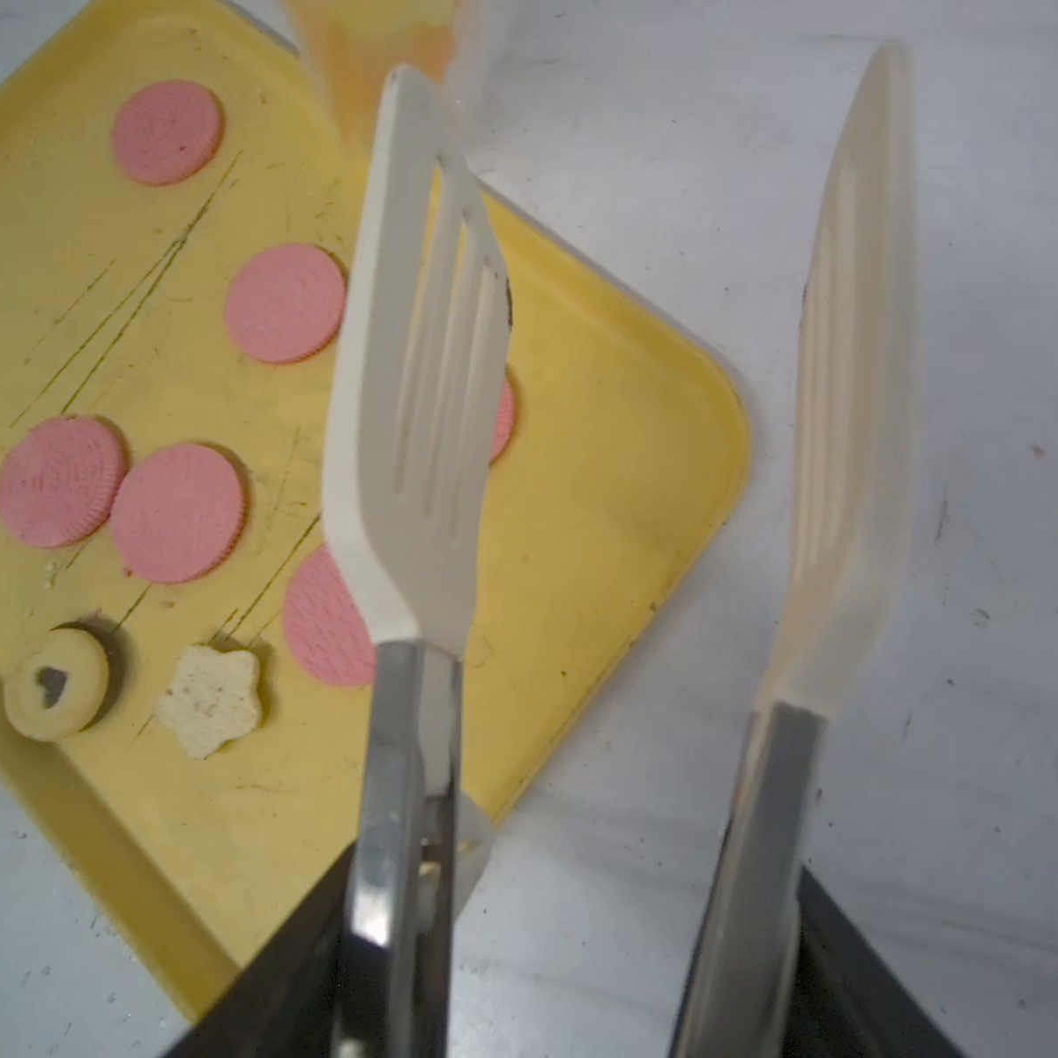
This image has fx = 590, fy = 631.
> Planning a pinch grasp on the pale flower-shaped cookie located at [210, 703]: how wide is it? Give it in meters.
0.030 m
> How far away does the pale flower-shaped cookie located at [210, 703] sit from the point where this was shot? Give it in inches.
6.8 in
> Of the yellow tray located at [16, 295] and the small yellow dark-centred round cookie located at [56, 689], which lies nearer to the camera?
the small yellow dark-centred round cookie
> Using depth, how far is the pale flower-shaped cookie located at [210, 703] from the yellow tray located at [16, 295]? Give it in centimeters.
16.6 cm
